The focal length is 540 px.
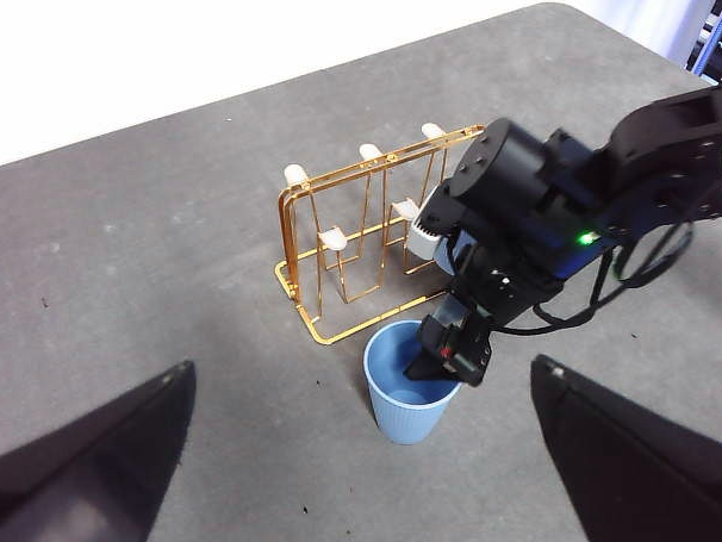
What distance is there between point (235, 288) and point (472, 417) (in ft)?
0.989

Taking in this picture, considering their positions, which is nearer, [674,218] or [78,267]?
[674,218]

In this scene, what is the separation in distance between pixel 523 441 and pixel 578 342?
13.6cm

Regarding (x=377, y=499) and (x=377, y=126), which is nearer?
(x=377, y=499)

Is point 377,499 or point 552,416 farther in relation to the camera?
point 377,499

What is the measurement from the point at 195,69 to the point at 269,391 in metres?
0.521

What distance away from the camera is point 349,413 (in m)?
0.536

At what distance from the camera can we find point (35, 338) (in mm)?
589

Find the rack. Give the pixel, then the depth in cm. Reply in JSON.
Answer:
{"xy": [380, 161], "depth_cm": 51.6}

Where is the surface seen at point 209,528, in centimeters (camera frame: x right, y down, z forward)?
(-13.0, 22.1, 47.0)

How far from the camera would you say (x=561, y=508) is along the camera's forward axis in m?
0.481

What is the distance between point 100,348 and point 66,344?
38 millimetres

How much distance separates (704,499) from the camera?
3.00 inches

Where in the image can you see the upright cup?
(409,403)

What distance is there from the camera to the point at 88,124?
78.7cm

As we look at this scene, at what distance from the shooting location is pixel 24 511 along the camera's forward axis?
7.5 cm

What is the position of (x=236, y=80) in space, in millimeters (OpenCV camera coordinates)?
(-197, -303, 859)

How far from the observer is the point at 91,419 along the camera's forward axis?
0.098 m

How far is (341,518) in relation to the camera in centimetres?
47.5
